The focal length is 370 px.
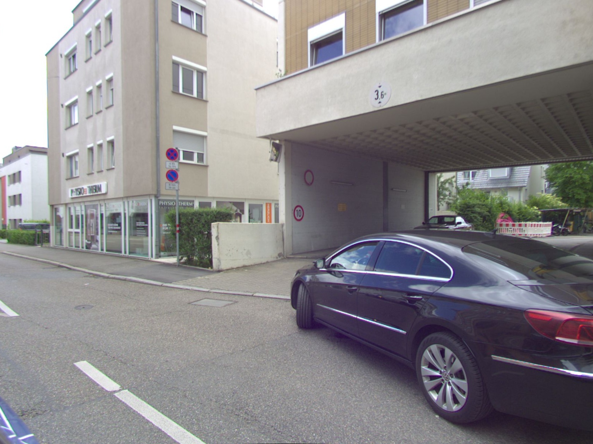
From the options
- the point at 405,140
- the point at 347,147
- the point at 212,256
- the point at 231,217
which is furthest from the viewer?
the point at 347,147

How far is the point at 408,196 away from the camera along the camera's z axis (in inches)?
778

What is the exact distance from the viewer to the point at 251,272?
10.4 metres

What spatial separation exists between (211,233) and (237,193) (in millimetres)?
6146

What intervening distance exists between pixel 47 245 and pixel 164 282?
19964mm

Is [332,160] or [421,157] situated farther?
[421,157]

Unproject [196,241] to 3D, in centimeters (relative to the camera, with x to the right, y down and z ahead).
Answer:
(-320, 62, 1183)

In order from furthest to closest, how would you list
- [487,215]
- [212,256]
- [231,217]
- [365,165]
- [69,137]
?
1. [487,215]
2. [69,137]
3. [365,165]
4. [231,217]
5. [212,256]

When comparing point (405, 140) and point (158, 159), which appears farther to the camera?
point (158, 159)

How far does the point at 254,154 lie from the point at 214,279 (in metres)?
9.55

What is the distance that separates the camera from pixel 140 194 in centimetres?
1470

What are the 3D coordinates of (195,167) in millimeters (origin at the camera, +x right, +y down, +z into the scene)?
(-4271, -2231, 15571)

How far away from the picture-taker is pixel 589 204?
38.0 m

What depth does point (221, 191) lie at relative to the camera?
16.6m

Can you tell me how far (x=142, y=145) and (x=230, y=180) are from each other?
4060 millimetres

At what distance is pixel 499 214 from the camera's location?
26.9 m

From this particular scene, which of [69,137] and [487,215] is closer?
[69,137]

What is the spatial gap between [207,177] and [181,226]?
4.62 metres

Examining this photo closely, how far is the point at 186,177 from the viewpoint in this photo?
50.0ft

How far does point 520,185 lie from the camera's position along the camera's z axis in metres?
41.1

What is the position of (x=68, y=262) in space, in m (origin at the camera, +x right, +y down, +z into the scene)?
(-8.83, 1.54, 14.13)

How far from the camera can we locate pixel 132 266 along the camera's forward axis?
40.8ft

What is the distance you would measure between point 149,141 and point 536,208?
30816mm
